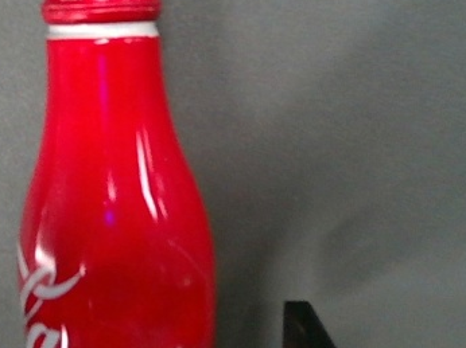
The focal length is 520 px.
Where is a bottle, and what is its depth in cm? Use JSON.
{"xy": [115, 253], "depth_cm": 12.2}
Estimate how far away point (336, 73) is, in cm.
15.1
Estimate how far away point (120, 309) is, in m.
0.123
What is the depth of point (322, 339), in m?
0.115
